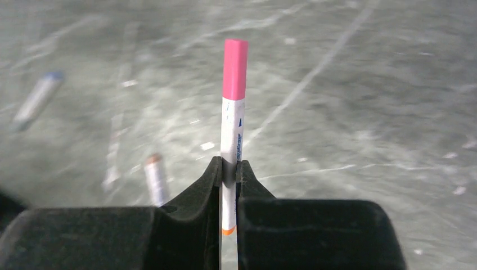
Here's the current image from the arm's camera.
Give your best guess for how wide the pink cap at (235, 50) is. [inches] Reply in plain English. The estimated width of the pink cap at (235, 50) is 0.5 in.
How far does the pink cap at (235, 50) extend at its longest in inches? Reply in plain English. Tip to tip, the pink cap at (235, 50) measures about 1.2 in.
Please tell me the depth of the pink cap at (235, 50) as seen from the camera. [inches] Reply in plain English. In this image, the depth of the pink cap at (235, 50) is roughly 4.8 in.
